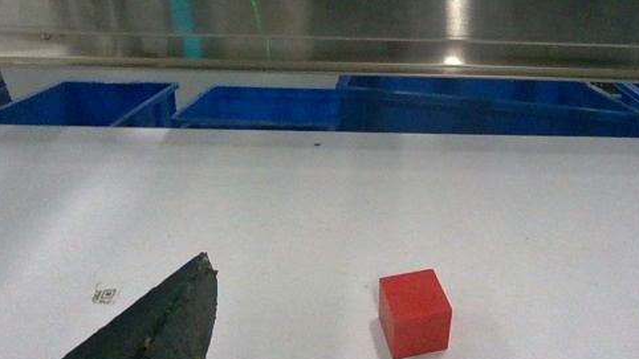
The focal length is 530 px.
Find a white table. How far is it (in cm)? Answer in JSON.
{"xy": [590, 212], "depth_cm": 44.5}
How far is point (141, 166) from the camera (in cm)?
48.6
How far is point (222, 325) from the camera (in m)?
0.332
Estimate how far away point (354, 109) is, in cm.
81.7
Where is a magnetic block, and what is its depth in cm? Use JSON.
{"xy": [416, 314], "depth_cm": 30.0}
